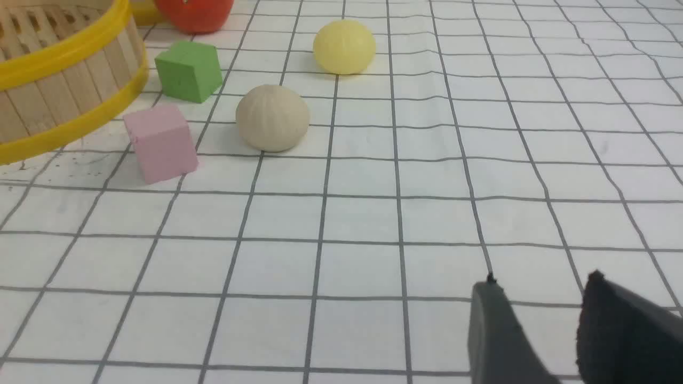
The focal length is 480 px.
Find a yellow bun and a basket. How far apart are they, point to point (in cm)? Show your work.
Yellow bun: pixel (344, 39), depth ≈ 40.7 cm
Basket: pixel (74, 70), depth ≈ 33.8 cm
Offset across the image ≈ 19.2 cm
Depth offset = 40.7 - 33.8 = 6.9 cm
Straight-line distance = √(offset across the image² + depth offset²) = √(19.2² + 6.9²) = 20.4 cm
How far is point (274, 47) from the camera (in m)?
0.470
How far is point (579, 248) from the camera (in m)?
0.286
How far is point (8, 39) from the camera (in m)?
0.414
